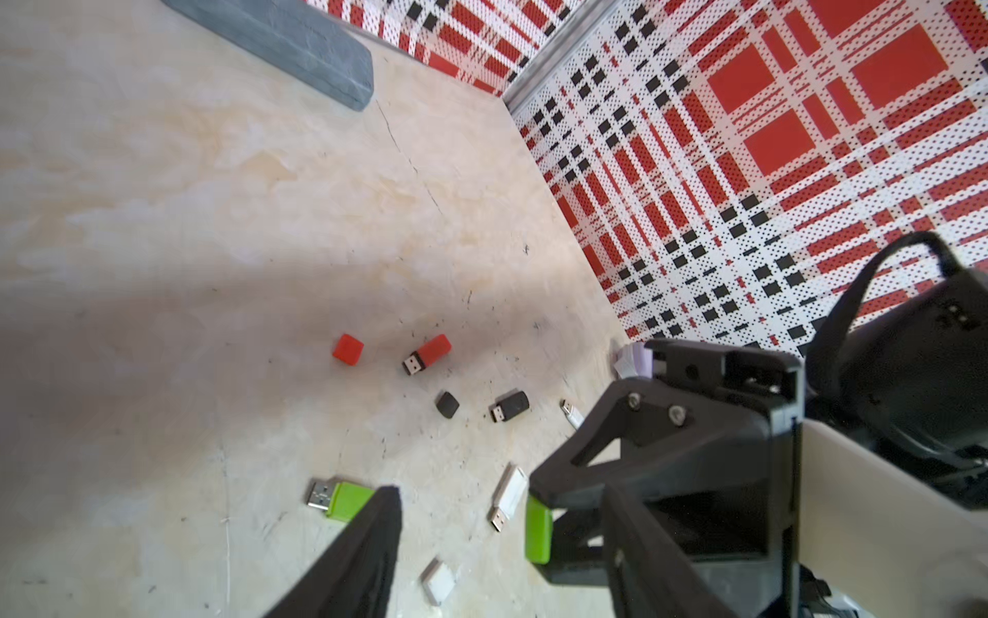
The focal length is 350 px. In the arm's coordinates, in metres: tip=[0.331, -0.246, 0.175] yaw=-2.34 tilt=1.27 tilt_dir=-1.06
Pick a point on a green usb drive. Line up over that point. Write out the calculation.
Green usb drive: at (342, 497)
Going straight down, the gripper lands at: (295, 557)
Offset right in the picture ≈ 0.015 m
Offset up in the picture ≈ 0.029 m
Picture right, in the arm's axes = (cos(yaw), sin(yaw)) = (cos(-2.34), sin(-2.34)) = (-0.696, -0.718)
Picture up, in the arm's axes = (-sin(yaw), cos(yaw)) = (0.718, -0.696)
Move = offset right × picture right + offset up × picture up = 0.015 × (-0.696, -0.718) + 0.029 × (0.718, -0.696) = (0.010, -0.031) m
Goal = tip + move = (0.331, -0.246) + (0.010, -0.031) = (0.341, -0.277) m
Distance to move = √(0.010² + (-0.031)²) = 0.033 m
Already lined up (within 0.02 m)? 0.033 ≥ 0.02, so no
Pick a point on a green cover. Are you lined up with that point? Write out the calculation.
Green cover: at (536, 529)
Going straight down, the gripper lands at: (295, 557)
Offset right in the picture ≈ 0.025 m
Offset up in the picture ≈ -0.002 m
Picture right, in the arm's axes = (cos(yaw), sin(yaw)) = (cos(-2.34), sin(-2.34)) = (-0.696, -0.718)
Picture up, in the arm's axes = (-sin(yaw), cos(yaw)) = (0.718, -0.696)
Move = offset right × picture right + offset up × picture up = 0.025 × (-0.696, -0.718) + (-0.002) × (0.718, -0.696) = (-0.019, -0.017) m
Goal = tip + move = (0.331, -0.246) + (-0.019, -0.017) = (0.312, -0.263) m
Distance to move = √((-0.019)² + (-0.017)²) = 0.025 m
Lined up (within 0.02 m)? 0.025 ≥ 0.02, so no
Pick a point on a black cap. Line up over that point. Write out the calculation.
Black cap: at (446, 405)
Going straight down, the gripper lands at: (295, 557)
Offset right in the picture ≈ 0.083 m
Offset up in the picture ≈ 0.105 m
Picture right, in the arm's axes = (cos(yaw), sin(yaw)) = (cos(-2.34), sin(-2.34)) = (-0.696, -0.718)
Picture up, in the arm's axes = (-sin(yaw), cos(yaw)) = (0.718, -0.696)
Move = offset right × picture right + offset up × picture up = 0.083 × (-0.696, -0.718) + 0.105 × (0.718, -0.696) = (0.018, -0.133) m
Goal = tip + move = (0.331, -0.246) + (0.018, -0.133) = (0.349, -0.379) m
Distance to move = √(0.018² + (-0.133)²) = 0.134 m
Already lined up (within 0.02 m)? 0.134 ≥ 0.02, so no
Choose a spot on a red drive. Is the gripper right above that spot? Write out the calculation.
Red drive: at (427, 353)
Going straight down, the gripper lands at: (295, 557)
Offset right in the picture ≈ 0.056 m
Offset up in the picture ≈ 0.139 m
Picture right, in the arm's axes = (cos(yaw), sin(yaw)) = (cos(-2.34), sin(-2.34)) = (-0.696, -0.718)
Picture up, in the arm's axes = (-sin(yaw), cos(yaw)) = (0.718, -0.696)
Move = offset right × picture right + offset up × picture up = 0.056 × (-0.696, -0.718) + 0.139 × (0.718, -0.696) = (0.061, -0.137) m
Goal = tip + move = (0.331, -0.246) + (0.061, -0.137) = (0.392, -0.383) m
Distance to move = √(0.061² + (-0.137)²) = 0.150 m
Lined up (within 0.02 m)? 0.150 ≥ 0.02, so no
